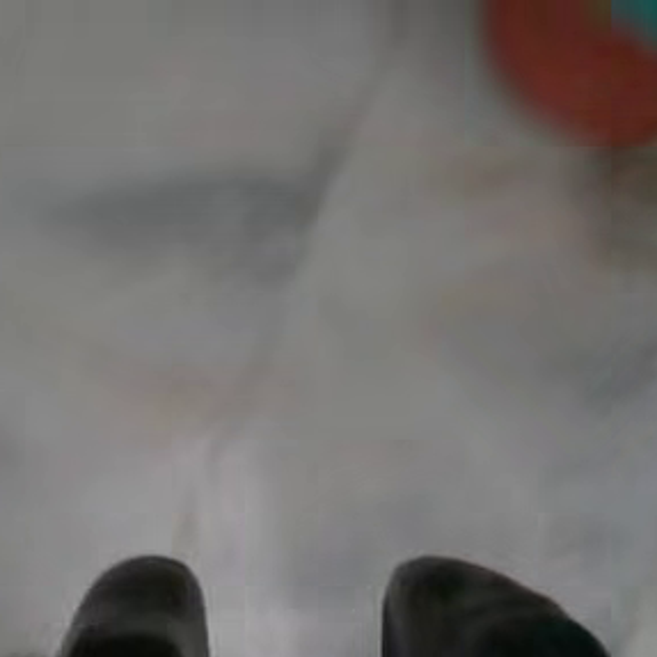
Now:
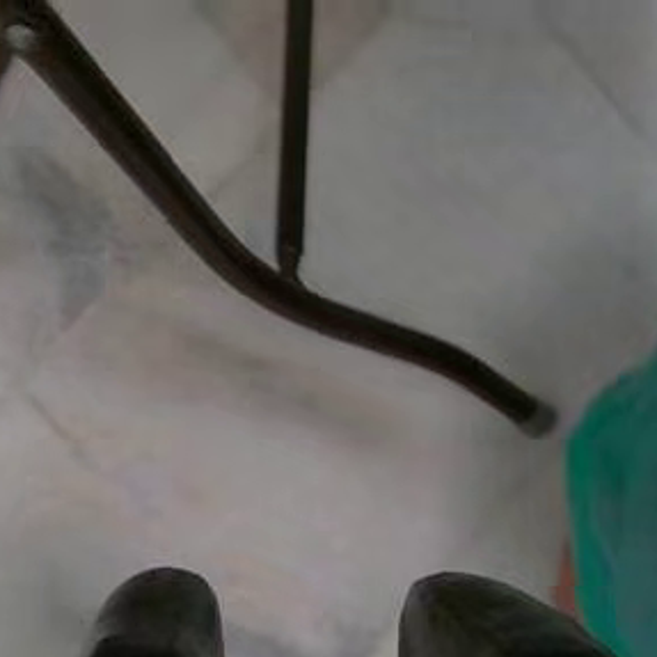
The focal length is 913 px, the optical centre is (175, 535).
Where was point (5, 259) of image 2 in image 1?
out of view
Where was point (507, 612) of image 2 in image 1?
on the gripper
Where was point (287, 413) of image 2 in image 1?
out of view
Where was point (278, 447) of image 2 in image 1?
out of view
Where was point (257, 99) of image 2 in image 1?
out of view
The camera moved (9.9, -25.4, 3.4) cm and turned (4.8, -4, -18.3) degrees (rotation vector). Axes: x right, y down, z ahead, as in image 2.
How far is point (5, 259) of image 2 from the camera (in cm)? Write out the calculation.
Same point in image 1: out of view, so can't triangulate
Depth by eye ≈ 69.9 cm
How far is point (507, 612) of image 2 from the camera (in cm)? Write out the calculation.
Same point in image 1: it moves with the camera, so can't triangulate
Depth by eye ≈ 8.1 cm
